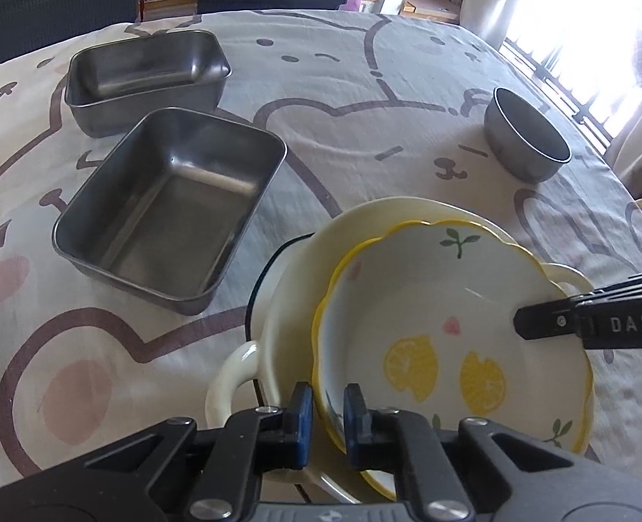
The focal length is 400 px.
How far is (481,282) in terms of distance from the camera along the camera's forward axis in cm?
20.8

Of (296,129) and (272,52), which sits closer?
(296,129)

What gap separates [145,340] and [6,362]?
0.313 feet

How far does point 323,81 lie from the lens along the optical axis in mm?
391

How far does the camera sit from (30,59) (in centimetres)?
34.3

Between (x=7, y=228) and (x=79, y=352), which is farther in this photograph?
(x=7, y=228)

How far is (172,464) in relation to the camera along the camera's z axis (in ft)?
0.230

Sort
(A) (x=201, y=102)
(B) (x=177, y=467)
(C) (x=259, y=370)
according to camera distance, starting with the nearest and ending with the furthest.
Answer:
(B) (x=177, y=467)
(C) (x=259, y=370)
(A) (x=201, y=102)

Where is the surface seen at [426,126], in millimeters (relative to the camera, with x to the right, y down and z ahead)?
(106, -139, 385)

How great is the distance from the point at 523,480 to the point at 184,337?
19.8 cm

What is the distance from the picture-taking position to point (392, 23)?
20.81 inches

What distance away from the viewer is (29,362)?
0.611ft

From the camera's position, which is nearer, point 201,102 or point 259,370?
point 259,370

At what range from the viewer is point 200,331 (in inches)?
8.78

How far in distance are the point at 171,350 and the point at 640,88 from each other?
6.285 ft

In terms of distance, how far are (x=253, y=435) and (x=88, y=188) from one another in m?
0.194

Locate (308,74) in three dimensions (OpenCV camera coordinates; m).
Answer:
(-0.014, -0.199, 0.394)

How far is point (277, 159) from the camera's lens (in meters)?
0.254

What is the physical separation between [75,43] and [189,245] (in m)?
0.353

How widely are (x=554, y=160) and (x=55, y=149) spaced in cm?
45.0

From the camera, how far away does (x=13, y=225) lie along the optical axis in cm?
22.9

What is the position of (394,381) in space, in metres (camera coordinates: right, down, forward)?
(0.036, 0.058, 0.187)

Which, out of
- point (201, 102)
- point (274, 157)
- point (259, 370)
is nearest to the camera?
point (259, 370)
